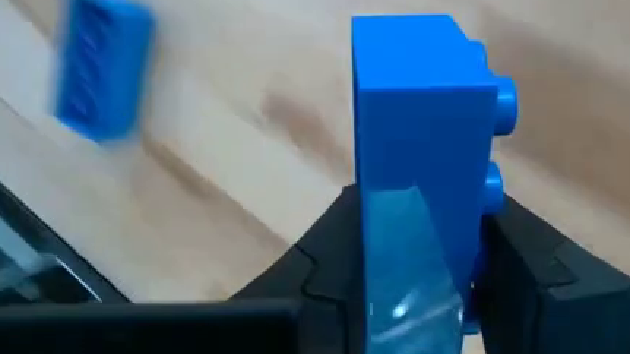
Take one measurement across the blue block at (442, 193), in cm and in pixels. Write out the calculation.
Real span ≈ 2.2 cm
Edge pixels: (360, 196), (490, 192)
Span in pixels = √((490 - 360)² + (196 - 192)²) = 130 px
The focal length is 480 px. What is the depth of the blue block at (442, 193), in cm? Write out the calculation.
Depth = focal length · real span / span in pixels = 480 · 2.2 / 130 = 8.1 cm
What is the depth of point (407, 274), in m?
0.083
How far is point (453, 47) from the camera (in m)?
0.081
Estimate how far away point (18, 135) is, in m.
0.272
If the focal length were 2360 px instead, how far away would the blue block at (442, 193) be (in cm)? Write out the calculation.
Depth = focal length · real span / span in pixels = 2360 · 2.2 / 130 = 39.9 cm
